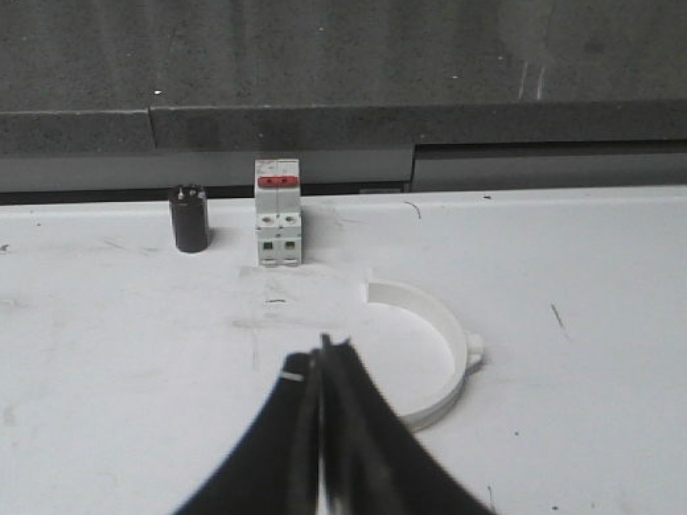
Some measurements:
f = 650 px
Which is closer to where the photo was taken from, the spot at (x=592, y=502) or the spot at (x=650, y=94)?
[A] the spot at (x=592, y=502) [B] the spot at (x=650, y=94)
[A]

From where the camera stands, is the spot at (x=214, y=190) or the spot at (x=108, y=365) closer?
[A] the spot at (x=108, y=365) [B] the spot at (x=214, y=190)
[A]

Which is the more faraway one, the spot at (x=634, y=420) or the spot at (x=418, y=141)?
[A] the spot at (x=634, y=420) [B] the spot at (x=418, y=141)
[B]

How far is the spot at (x=644, y=308) away from the spot at (x=214, y=190)?
[A] 367 mm [B] 173 mm
[A]

Any idea how far the spot at (x=634, y=420) is from the spot at (x=650, y=94)?
[A] 545 mm [B] 279 mm
[B]

